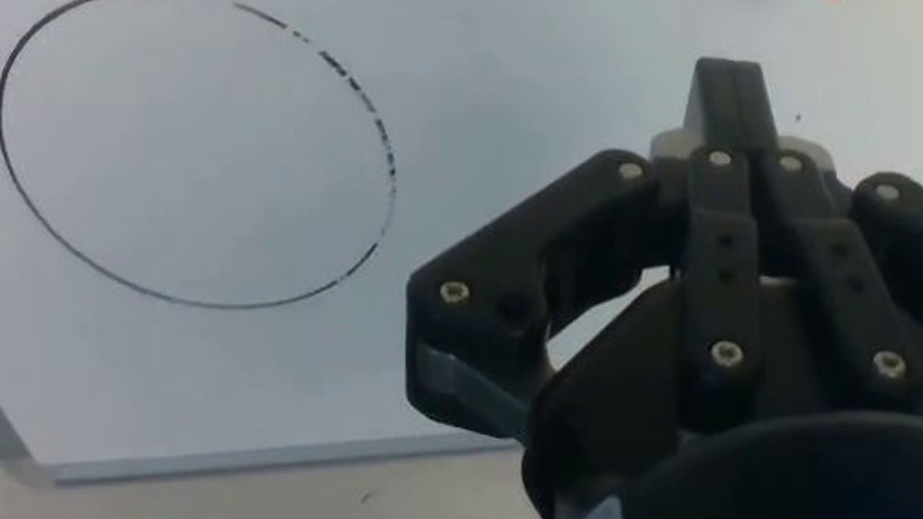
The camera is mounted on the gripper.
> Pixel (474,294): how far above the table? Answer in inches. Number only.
9.6
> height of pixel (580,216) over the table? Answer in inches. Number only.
8.8
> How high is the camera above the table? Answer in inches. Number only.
14.1
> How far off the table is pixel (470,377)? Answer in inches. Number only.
9.9
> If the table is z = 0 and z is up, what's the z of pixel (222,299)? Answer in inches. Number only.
0.0
